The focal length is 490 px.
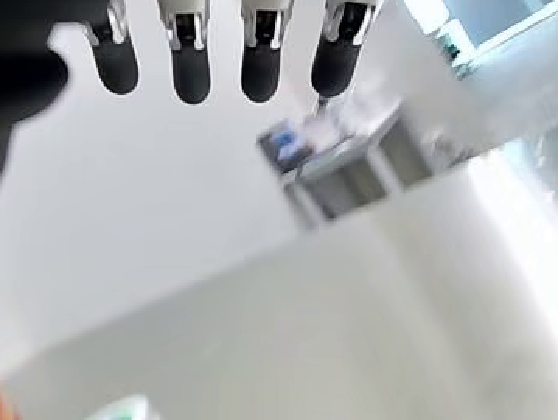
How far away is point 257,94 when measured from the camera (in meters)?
0.194

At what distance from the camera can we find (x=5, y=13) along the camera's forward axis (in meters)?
0.047

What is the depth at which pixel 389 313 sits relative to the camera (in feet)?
1.332

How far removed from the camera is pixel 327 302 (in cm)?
45.7

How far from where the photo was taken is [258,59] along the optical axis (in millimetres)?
182
